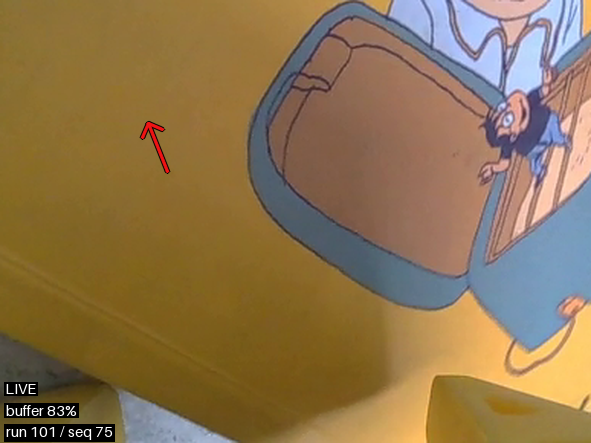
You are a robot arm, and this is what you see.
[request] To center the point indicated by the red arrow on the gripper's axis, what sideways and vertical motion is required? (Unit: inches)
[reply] left 0.6 in / up 1.8 in
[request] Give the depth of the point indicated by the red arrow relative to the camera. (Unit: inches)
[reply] roughly 2.9 in
